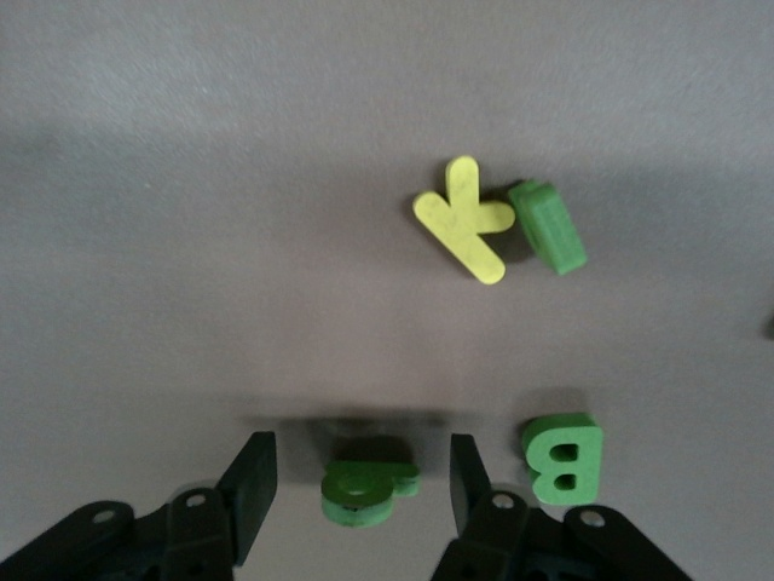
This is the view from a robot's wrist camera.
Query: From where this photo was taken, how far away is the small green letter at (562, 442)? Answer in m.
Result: Approx. 0.153 metres.
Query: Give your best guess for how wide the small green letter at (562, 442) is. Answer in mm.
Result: Approx. 24 millimetres.
